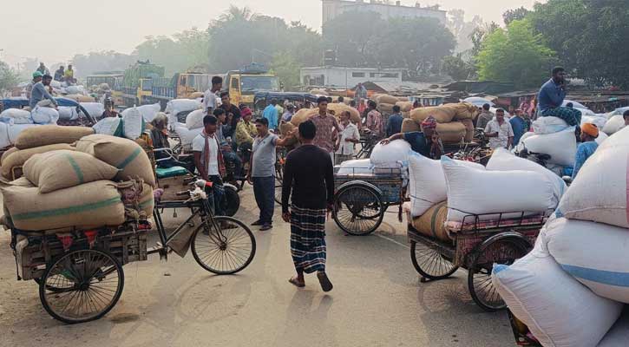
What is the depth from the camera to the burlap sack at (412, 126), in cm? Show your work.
Opposite edges: (402, 125), (420, 125)
Actual span across the view ≈ 30.2 cm
Apparent span = 420 - 402 = 18 px
Focal length ≈ 560 px
Distance from the camera = focal length · actual span / apparent span = 560 · 30.2 / 18 = 939.6 cm
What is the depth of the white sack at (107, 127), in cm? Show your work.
Opposite edges: (92, 127), (123, 132)
Actual span across the view ≈ 37.7 cm
Apparent span = √((123 - 92)² + (132 - 127)²) = 31 px
Distance from the camera = focal length · actual span / apparent span = 560 · 37.7 / 31 = 681.0 cm
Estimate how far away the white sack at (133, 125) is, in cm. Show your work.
Opposite edges: (133, 107), (133, 140)
Actual span across the view ≈ 39.3 cm
Apparent span = 140 - 107 = 33 px
Distance from the camera = focal length · actual span / apparent span = 560 · 39.3 / 33 = 666.9 cm
